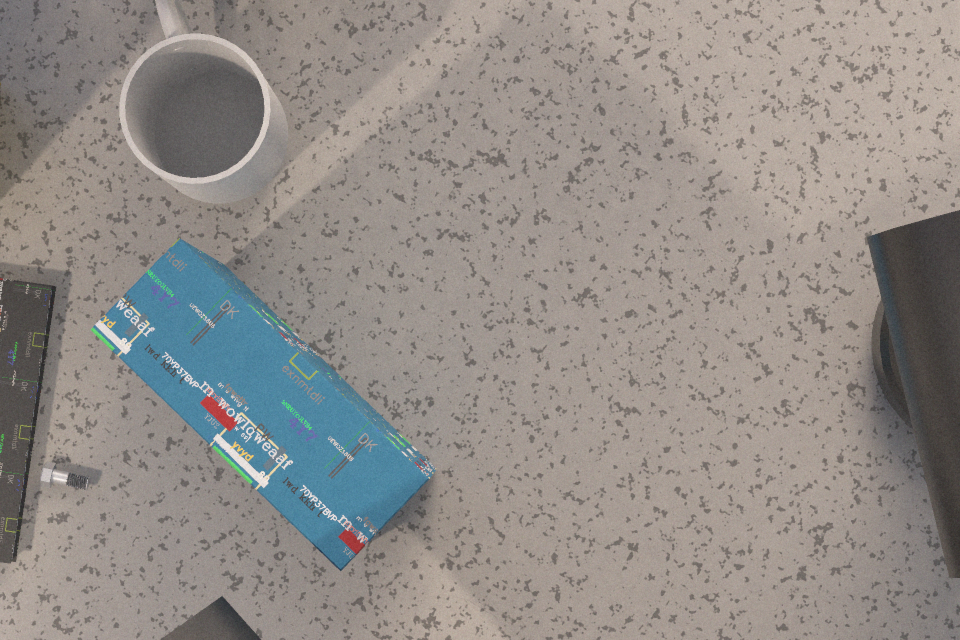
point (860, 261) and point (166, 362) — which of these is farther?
point (860, 261)

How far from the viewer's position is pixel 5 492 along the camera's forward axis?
1.27 meters

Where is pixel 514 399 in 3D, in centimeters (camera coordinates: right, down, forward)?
(1.9, 4.4, 128.4)

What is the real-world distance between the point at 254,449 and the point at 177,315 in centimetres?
7.3

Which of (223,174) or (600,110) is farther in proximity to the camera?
(600,110)

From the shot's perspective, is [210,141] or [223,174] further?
[210,141]

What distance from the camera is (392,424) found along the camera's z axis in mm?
1284

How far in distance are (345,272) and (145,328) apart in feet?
0.71

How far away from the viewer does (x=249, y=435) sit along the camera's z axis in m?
1.09

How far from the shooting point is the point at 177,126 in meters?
1.29

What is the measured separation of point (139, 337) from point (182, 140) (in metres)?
0.23

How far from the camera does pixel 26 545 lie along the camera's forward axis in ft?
4.20

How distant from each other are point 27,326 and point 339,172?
0.631 feet

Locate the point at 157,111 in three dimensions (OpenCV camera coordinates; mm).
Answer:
(-179, -116, 1282)

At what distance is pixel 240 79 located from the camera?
1.29 m

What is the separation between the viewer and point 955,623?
1.28m

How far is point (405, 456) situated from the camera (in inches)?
42.82
